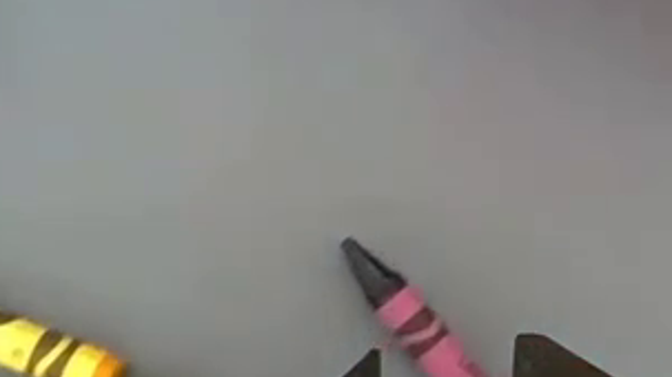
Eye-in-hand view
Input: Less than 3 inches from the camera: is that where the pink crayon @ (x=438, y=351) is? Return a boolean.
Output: false
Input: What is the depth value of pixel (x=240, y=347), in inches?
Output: 5.1
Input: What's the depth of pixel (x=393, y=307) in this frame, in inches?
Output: 5.0
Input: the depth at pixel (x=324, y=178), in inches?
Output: 5.4
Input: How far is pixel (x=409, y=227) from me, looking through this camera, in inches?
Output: 5.3
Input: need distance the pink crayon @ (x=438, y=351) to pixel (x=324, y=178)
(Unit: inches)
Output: 1.5
